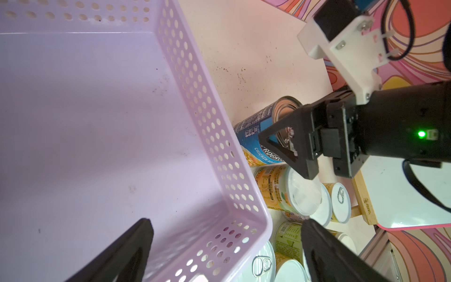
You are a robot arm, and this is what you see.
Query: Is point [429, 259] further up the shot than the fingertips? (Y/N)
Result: N
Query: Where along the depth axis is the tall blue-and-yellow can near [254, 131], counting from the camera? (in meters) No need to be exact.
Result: 0.23
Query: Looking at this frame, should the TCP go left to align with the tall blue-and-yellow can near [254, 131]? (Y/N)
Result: N
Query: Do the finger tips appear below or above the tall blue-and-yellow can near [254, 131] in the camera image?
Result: below
